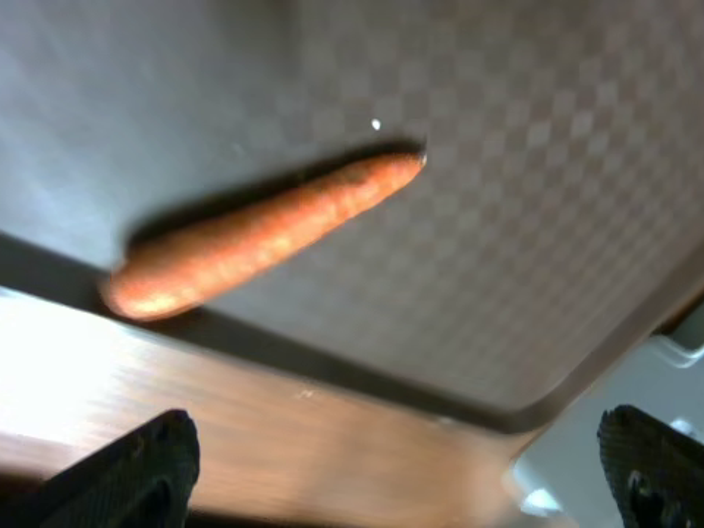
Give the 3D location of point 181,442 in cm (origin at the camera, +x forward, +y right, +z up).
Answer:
(9.7, -3.3, -3.5)

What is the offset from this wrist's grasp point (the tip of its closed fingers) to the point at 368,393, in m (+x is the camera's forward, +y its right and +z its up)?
(0.177, 0.002, -0.040)

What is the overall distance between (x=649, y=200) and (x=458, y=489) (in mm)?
266

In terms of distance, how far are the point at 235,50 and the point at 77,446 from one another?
207 millimetres

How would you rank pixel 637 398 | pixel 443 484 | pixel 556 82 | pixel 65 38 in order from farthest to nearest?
1. pixel 443 484
2. pixel 637 398
3. pixel 556 82
4. pixel 65 38

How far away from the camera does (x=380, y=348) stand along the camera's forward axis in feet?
0.879

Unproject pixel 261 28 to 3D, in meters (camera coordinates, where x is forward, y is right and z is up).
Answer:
(0.167, -0.031, 0.081)

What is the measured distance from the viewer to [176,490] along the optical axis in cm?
9.5

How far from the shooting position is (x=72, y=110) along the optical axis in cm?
16.6

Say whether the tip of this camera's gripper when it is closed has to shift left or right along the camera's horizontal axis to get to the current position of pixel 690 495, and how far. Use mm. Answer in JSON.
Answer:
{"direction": "right", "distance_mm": 41}

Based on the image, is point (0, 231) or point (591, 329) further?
point (591, 329)

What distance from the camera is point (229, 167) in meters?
0.190

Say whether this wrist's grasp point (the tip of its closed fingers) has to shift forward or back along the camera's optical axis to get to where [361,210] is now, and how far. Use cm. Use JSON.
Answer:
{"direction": "forward", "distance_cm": 10.1}

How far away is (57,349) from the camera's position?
0.217 metres

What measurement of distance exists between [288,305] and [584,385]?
0.762 feet

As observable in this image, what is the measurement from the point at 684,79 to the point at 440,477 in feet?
1.020

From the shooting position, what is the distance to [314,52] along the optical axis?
176mm

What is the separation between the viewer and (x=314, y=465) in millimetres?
311

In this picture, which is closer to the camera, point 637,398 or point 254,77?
point 254,77

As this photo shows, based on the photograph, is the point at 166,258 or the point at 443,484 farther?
the point at 443,484

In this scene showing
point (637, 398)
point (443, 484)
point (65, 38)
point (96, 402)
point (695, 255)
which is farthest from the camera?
point (443, 484)

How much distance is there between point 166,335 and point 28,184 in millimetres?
75

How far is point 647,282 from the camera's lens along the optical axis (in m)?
0.308

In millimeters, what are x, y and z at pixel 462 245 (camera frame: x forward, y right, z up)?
(245, 58, 9)

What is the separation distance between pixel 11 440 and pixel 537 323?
28.8cm

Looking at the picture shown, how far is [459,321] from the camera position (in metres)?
0.275

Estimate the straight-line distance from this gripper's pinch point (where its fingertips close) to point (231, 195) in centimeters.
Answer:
13.2
